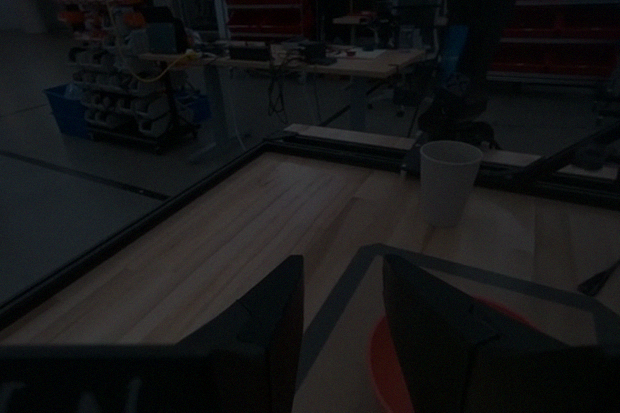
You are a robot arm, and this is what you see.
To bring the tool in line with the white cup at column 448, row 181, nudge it right.
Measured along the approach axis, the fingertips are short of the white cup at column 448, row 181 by 39.2 centimetres.
